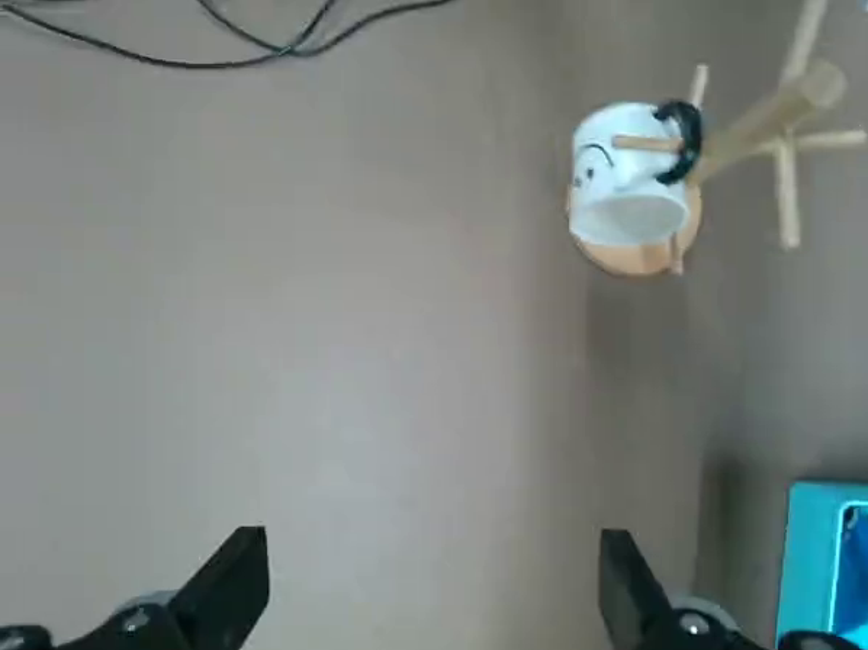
fingertips to the mug:
35.7 cm
